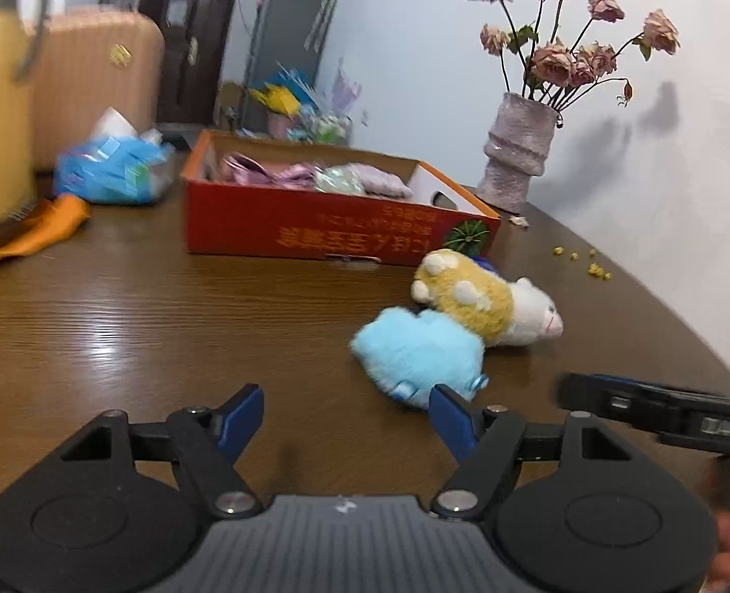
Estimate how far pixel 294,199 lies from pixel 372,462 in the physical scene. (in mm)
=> ~223 millimetres.
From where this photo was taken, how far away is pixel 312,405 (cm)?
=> ~21.9 centimetres.
